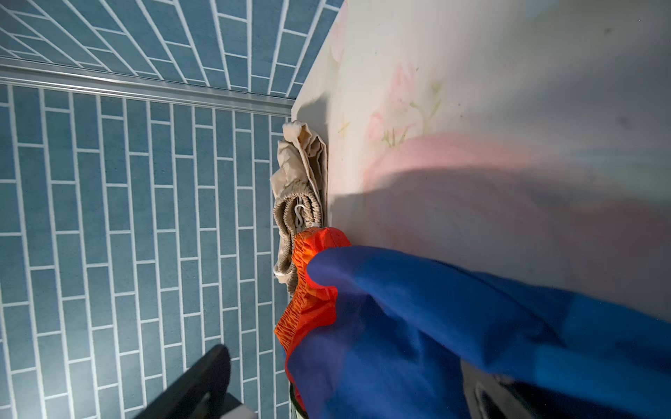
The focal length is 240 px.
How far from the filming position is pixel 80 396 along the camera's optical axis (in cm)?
48.4

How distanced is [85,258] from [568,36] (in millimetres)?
716

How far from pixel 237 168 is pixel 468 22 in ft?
1.736

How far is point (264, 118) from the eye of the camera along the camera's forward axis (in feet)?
1.806

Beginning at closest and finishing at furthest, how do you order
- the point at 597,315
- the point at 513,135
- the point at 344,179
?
1. the point at 597,315
2. the point at 513,135
3. the point at 344,179

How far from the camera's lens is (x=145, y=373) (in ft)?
1.709

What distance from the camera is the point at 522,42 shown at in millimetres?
84

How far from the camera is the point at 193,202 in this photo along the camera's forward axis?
1.717 ft

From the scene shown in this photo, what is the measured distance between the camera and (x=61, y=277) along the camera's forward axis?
0.459 metres

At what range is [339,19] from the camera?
0.251 metres

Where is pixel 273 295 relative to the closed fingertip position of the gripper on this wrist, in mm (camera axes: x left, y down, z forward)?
(168, 139, 504)

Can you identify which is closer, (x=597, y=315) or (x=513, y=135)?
(x=597, y=315)

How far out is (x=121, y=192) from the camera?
0.481m

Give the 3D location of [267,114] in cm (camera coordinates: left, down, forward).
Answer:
(17.1, -22.3, 55.0)

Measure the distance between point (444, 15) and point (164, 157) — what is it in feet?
1.872

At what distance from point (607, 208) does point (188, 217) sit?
0.616 meters

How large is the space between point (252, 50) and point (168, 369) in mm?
649

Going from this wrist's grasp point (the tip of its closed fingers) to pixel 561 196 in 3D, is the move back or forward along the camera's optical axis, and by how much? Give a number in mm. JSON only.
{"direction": "back", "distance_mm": 20}

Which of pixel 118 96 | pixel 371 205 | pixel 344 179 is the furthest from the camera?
pixel 118 96

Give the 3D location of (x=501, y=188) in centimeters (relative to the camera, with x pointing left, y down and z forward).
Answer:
(-6.3, -1.0, 9.3)

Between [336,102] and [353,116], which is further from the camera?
[336,102]

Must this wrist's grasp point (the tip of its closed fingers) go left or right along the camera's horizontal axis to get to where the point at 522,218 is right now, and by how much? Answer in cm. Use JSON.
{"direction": "right", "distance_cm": 6.7}

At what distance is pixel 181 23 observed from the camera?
31.5 centimetres

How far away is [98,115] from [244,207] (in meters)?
0.312

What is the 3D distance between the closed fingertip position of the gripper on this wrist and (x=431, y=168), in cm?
9.7

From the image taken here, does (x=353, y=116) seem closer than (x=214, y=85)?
Yes

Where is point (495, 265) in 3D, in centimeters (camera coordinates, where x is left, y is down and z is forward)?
(-6.3, 1.9, 9.6)
